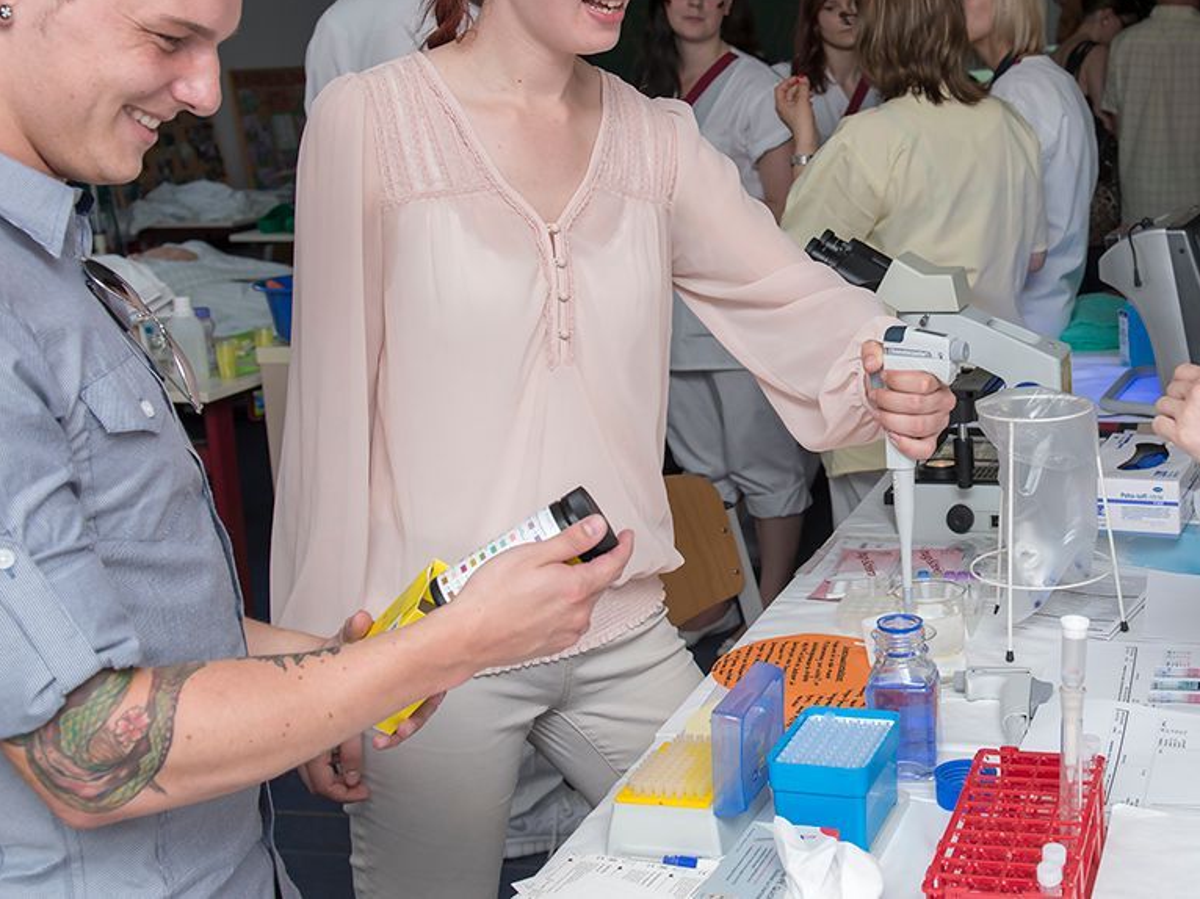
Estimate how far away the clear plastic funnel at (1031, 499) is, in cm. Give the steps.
Endpoints: (1017, 388), (1044, 602)
Real span: about 29.0 cm
Span in the image = sqrt((1044 - 1017)^2 + (602 - 388)^2) = 216 px
Focal length: about 1580 px
Distance = focal length * real span / span in the image = 1580 * 29.0 / 216 = 212.1 cm
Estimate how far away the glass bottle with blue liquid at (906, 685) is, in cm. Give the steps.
Endpoints: (903, 612), (903, 779)
Real span: about 17.4 cm
Span in the image = 779 - 612 = 167 px
Distance = focal length * real span / span in the image = 1580 * 17.4 / 167 = 164.6 cm
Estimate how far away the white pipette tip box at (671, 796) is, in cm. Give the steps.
Endpoints: (607, 831), (736, 831)
Real span: about 12.2 cm
Span in the image = 736 - 607 = 129 px
Distance = focal length * real span / span in the image = 1580 * 12.2 / 129 = 149.4 cm
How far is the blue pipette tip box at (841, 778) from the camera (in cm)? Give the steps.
Endpoints: (862, 708), (863, 850)
Real span: about 13.3 cm
Span in the image = sqrt((863 - 862)^2 + (850 - 708)^2) = 142 px
Distance = focal length * real span / span in the image = 1580 * 13.3 / 142 = 148.0 cm
